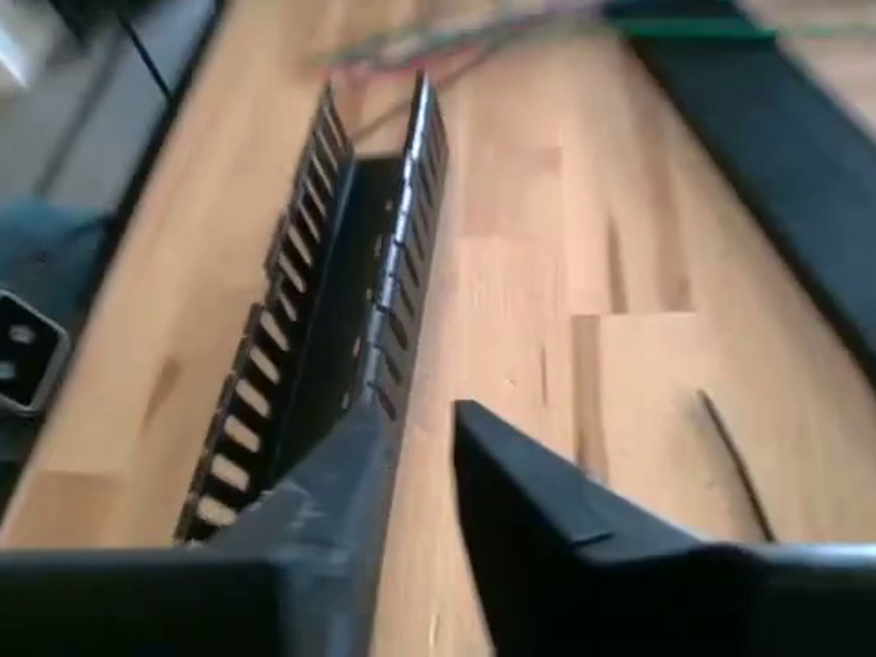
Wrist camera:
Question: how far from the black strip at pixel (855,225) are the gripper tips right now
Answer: Roughly 19.6 cm.

